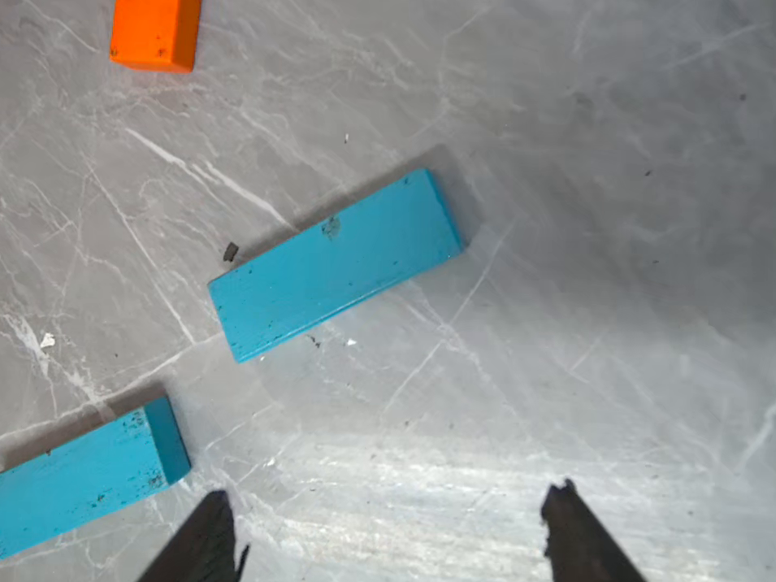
Input: Is the teal block's width under 60 mm?
Output: yes
Input: Give me the longest visible dimension of the teal block. Measure in mm. Tell me briefly.
Output: I'd put the teal block at 90 mm.
